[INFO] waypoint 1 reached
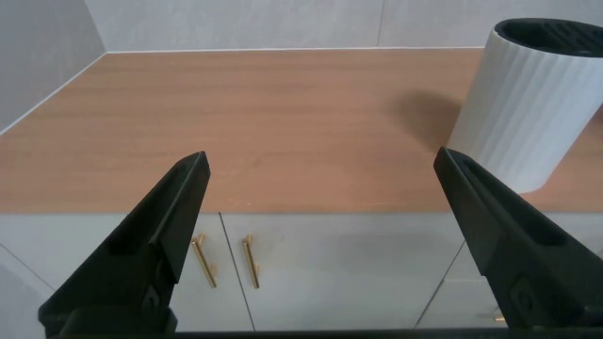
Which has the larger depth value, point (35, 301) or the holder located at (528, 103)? Point (35, 301)
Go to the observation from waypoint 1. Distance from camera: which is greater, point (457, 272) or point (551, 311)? Point (457, 272)
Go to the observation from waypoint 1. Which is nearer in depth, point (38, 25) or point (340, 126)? Point (340, 126)
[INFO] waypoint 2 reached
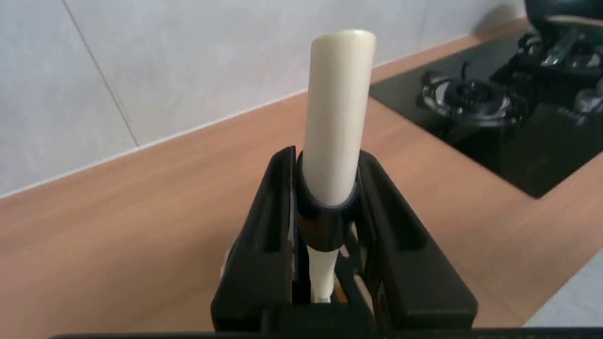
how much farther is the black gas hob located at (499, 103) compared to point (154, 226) About 0.178 m
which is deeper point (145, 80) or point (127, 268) Point (145, 80)
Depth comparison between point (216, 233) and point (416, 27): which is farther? Point (416, 27)
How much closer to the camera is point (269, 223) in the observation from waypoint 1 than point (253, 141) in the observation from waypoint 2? 0.165 m
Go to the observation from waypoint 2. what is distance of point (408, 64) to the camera About 0.799 m
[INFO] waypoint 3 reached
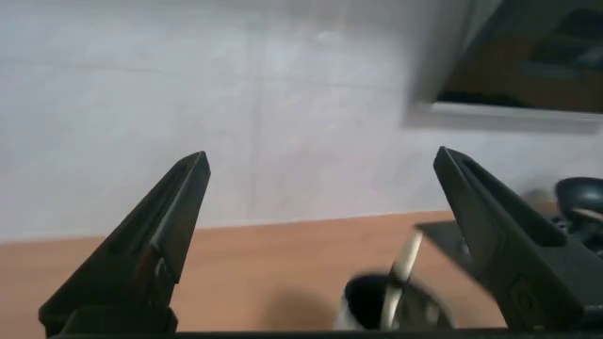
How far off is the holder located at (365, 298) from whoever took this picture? About 0.405 m
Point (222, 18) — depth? About 0.607 m
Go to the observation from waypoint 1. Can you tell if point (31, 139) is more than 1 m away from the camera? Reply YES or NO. NO
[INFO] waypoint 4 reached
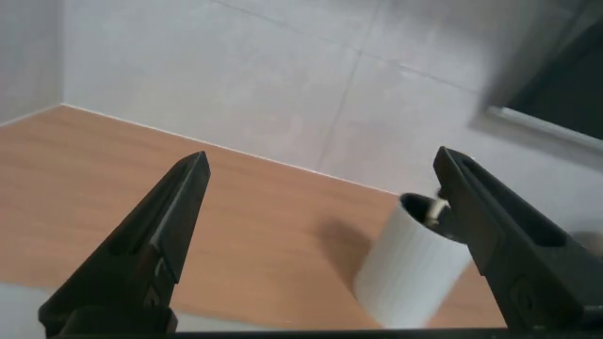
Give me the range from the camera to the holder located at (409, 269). About 0.450 m
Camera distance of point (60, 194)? About 0.527 m
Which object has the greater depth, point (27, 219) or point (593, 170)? Point (593, 170)
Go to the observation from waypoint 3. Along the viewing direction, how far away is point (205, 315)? About 0.538 m
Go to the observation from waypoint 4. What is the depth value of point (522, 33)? About 0.844 m
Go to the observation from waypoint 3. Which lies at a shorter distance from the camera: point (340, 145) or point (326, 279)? Point (326, 279)
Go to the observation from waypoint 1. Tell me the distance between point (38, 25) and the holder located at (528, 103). About 0.898 m
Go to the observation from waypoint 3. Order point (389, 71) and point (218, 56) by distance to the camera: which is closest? Point (218, 56)
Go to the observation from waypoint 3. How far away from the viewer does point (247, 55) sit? About 0.651 m
